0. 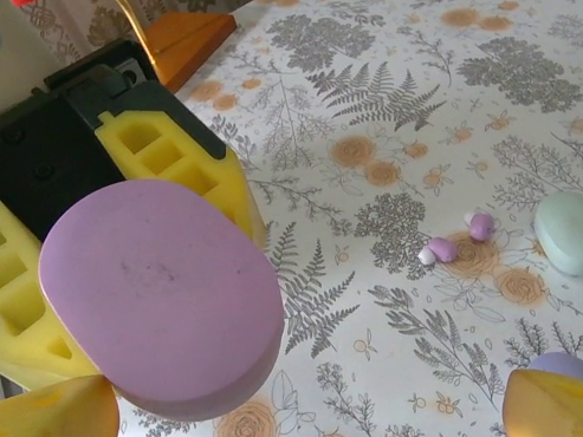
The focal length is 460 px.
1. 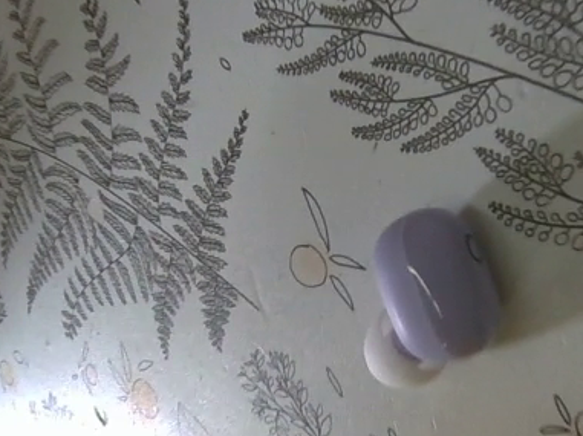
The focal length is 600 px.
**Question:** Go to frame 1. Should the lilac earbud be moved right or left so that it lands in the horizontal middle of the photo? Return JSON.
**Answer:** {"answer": "left"}

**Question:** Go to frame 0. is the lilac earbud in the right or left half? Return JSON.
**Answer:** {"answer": "right"}

